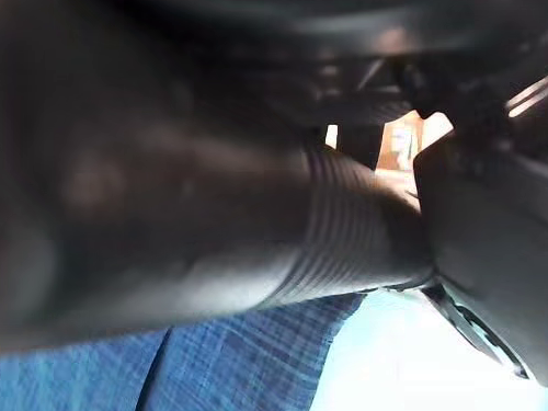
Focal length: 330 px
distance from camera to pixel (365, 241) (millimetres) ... 78
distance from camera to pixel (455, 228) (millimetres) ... 74
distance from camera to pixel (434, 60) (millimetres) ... 62
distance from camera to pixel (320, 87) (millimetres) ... 67
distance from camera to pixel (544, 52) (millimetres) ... 59
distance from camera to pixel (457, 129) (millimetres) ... 67
